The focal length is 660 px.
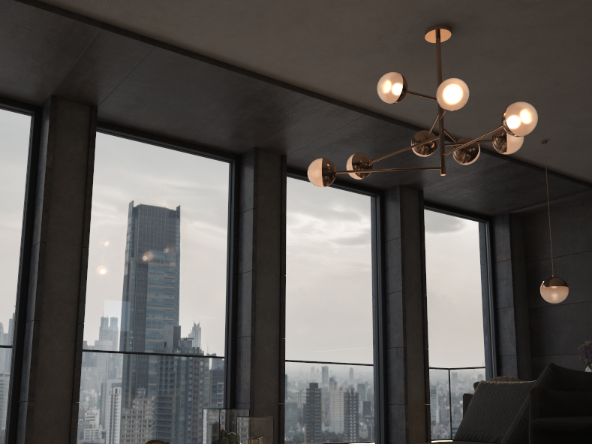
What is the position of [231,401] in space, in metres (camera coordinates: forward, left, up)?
(5.96, 0.59, -1.64)

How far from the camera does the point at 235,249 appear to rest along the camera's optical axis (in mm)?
6340

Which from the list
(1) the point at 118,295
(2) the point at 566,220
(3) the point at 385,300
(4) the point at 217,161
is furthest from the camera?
(2) the point at 566,220

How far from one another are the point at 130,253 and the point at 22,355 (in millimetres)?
1253

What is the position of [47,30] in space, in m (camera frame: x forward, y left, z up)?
(4.44, 1.64, 1.26)

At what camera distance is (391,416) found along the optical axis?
697 centimetres

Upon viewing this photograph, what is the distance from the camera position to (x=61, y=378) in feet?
16.1

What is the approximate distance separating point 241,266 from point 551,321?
165 inches

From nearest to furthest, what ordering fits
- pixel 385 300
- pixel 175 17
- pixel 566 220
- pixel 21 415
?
pixel 175 17 < pixel 21 415 < pixel 385 300 < pixel 566 220

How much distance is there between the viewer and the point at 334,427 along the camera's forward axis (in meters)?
6.62

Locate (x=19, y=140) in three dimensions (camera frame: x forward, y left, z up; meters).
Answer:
(5.40, 2.25, 0.66)

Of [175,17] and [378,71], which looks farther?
[378,71]

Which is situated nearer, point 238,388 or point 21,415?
point 21,415

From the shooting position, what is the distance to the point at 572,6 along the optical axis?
4302mm

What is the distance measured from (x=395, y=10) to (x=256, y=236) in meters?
2.58

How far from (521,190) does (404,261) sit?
164 cm

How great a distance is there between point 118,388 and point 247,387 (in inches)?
44.8

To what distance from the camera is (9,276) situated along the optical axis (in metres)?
5.11

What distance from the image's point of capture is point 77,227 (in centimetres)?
524

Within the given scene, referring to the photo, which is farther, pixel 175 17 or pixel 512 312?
pixel 512 312

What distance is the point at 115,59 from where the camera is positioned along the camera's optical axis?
15.8 feet

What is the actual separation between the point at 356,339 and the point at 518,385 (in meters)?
2.94

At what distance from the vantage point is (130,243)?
576cm
